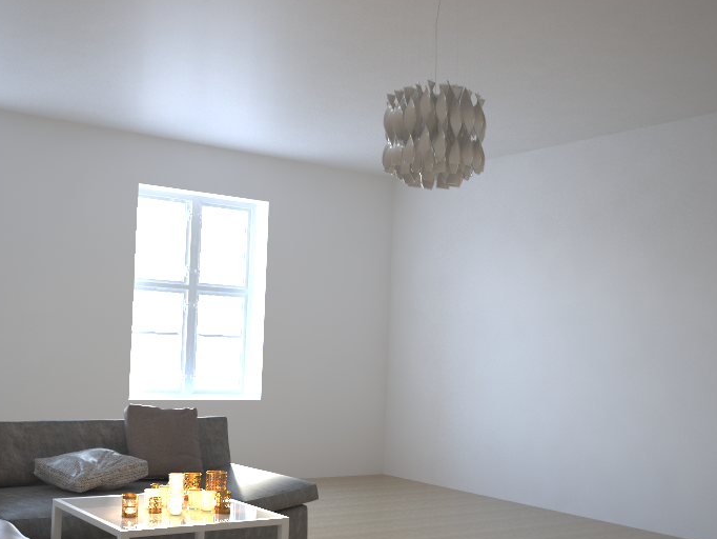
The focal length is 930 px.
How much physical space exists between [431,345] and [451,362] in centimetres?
31

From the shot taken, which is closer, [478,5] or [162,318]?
[478,5]

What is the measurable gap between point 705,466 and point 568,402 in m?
1.20

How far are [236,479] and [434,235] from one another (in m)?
4.15

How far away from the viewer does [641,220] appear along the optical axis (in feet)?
21.7

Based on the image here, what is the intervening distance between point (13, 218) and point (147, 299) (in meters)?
1.32

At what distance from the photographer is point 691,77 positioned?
5502mm

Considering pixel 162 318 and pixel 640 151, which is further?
pixel 162 318

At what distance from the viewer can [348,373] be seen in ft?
27.9

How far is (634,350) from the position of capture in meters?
6.57

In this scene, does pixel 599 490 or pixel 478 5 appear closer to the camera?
pixel 478 5

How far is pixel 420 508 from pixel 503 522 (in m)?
0.68

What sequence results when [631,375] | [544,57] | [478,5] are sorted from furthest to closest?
1. [631,375]
2. [544,57]
3. [478,5]

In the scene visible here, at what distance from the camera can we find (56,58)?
18.0 ft

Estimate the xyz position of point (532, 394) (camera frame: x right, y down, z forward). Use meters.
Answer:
(1.36, 0.98, 7.29)

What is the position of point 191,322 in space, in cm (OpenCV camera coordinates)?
(-141, 45, 781)

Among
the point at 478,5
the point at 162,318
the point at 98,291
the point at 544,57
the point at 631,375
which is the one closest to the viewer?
the point at 478,5

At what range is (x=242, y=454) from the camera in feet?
25.6

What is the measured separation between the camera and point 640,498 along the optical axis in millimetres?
6413

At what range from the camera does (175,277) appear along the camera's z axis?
7.79 m

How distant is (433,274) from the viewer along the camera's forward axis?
27.4 ft

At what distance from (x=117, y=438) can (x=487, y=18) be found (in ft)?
9.26

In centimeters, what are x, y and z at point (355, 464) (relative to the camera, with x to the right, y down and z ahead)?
(-2, 180, 850)
